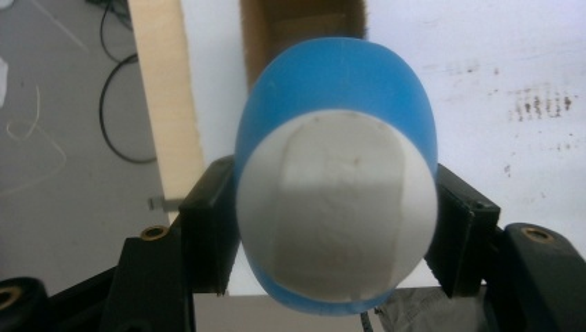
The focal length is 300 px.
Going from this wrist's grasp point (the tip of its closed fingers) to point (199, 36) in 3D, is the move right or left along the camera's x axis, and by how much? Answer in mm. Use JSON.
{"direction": "left", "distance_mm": 139}

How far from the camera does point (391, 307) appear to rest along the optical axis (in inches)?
21.51

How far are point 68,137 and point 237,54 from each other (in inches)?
44.13

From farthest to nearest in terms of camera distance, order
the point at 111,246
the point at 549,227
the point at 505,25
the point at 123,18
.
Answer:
the point at 111,246, the point at 123,18, the point at 549,227, the point at 505,25

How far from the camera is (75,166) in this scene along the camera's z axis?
3.931 feet

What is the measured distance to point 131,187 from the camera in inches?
46.61

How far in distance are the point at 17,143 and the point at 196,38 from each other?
1.276 metres

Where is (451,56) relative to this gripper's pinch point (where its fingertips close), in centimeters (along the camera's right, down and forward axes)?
(19.0, -14.7, 26.4)

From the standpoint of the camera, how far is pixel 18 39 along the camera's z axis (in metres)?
1.145

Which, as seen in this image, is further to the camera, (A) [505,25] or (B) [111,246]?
(B) [111,246]

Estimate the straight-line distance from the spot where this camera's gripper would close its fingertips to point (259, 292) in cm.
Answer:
40.4

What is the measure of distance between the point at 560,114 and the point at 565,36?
0.301ft

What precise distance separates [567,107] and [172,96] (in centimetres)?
52.7

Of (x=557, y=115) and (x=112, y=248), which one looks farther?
(x=112, y=248)

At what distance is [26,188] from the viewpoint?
1.244m

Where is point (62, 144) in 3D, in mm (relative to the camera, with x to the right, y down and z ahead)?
(-921, -87, 1189)

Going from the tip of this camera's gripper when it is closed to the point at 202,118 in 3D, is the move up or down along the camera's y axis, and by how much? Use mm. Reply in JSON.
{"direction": "up", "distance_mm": 77}

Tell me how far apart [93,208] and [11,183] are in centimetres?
37.6

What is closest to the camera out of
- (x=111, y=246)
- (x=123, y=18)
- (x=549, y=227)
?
(x=549, y=227)

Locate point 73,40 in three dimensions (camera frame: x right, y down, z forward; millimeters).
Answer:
(-824, -471, 1117)

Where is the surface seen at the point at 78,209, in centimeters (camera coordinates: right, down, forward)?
(-88.9, 17.9, 123.0)

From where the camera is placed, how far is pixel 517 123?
381mm

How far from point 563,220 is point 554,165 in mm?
76

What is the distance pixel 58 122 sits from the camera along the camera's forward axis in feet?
3.857

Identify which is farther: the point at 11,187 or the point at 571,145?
the point at 11,187

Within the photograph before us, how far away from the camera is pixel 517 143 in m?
0.385

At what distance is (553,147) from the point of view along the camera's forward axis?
0.380 meters
